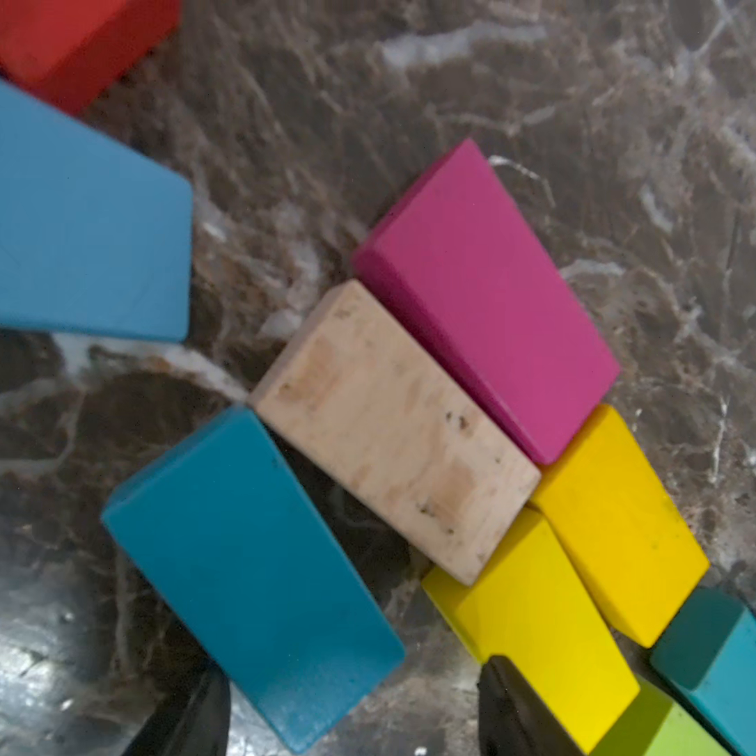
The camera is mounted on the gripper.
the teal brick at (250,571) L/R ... left
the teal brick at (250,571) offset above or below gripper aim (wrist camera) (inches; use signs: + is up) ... 1.1
